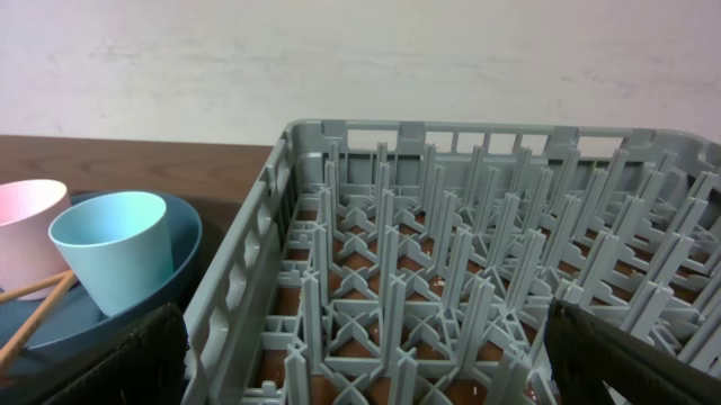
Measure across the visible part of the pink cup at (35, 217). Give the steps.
True size ≈ 8.8 cm
Endpoints: (35, 180), (35, 281)
Apparent size = 281 - 180 = 101 px
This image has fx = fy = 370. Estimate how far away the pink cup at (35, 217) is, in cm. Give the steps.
Depth = focal length × true size / apparent size = 370 × 8.8 / 101 = 32.2 cm
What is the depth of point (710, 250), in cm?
35.7
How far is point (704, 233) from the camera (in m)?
0.37
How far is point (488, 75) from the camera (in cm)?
54.2
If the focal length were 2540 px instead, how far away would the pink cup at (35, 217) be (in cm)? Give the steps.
Depth = focal length × true size / apparent size = 2540 × 8.8 / 101 = 221.3 cm
